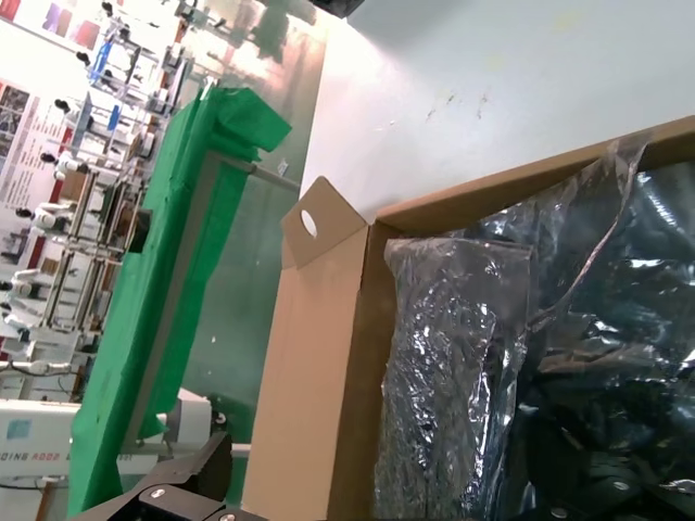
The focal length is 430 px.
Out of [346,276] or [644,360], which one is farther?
[346,276]

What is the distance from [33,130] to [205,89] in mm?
5854

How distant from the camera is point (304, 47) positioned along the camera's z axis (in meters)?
2.729

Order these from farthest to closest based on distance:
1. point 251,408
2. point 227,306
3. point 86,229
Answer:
point 86,229, point 227,306, point 251,408

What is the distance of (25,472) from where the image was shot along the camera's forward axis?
77.91 inches

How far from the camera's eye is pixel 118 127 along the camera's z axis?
6.071m

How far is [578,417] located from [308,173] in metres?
0.383

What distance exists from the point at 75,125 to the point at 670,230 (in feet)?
23.060

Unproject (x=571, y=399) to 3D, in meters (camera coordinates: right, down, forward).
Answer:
(0.093, 0.058, 0.174)

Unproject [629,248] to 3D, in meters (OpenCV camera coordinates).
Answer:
(0.113, -0.004, 0.167)

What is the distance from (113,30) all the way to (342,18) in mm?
6410

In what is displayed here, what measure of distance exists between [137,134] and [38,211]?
5.571ft

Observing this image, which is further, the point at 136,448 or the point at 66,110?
the point at 66,110

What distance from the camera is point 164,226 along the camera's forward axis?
43.26 inches

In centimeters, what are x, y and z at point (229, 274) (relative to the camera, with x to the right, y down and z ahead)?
(-76.5, 10.3, 282.2)

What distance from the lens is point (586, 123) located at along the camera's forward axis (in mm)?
224

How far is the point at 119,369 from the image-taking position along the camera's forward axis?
1109mm

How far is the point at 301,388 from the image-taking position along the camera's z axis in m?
0.334

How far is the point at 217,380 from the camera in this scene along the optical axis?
253.2 centimetres

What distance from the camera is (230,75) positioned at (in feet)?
13.023

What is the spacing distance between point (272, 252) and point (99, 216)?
16.632 feet

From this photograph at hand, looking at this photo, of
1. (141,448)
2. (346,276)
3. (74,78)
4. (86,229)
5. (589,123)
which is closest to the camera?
(589,123)

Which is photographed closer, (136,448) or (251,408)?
(136,448)
